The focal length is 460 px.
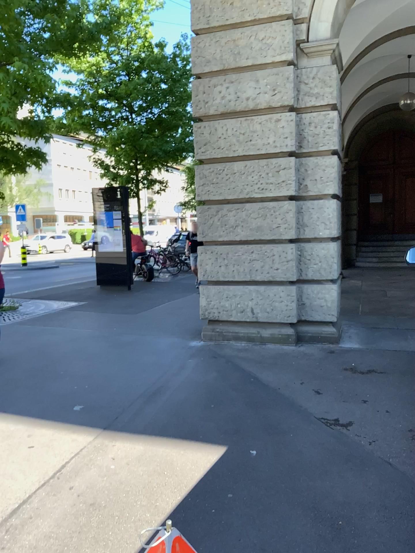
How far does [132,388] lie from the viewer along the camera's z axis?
4.21m

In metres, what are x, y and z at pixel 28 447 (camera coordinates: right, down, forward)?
(-1.20, 1.15, 3.09)

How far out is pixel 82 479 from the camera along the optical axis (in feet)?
8.75

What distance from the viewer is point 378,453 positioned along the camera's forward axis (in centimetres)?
297

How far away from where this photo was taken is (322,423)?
3438 millimetres

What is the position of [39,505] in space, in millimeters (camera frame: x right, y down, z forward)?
(-877, 1194, 2398)

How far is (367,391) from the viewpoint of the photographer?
13.3 feet

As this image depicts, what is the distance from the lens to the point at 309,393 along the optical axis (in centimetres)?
406

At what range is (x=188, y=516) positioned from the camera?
2334 mm

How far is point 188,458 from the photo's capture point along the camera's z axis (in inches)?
115

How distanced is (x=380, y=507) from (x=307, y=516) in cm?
40

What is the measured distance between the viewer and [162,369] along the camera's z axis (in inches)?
188

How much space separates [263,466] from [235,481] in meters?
0.25

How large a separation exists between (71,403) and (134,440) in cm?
94

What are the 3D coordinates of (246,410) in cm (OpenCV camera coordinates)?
(30, 108, 369)
